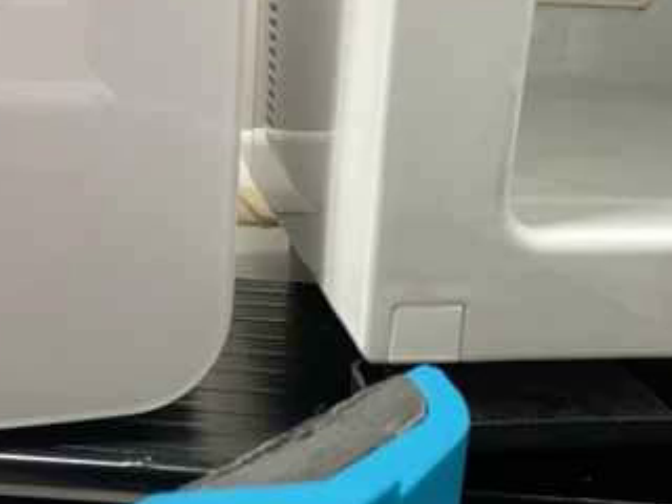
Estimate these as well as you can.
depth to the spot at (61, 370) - 26.9 centimetres
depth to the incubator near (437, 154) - 24.2 centimetres
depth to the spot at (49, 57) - 24.0 centimetres
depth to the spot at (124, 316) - 26.4 centimetres
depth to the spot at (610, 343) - 26.2 centimetres
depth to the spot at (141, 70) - 24.2 centimetres
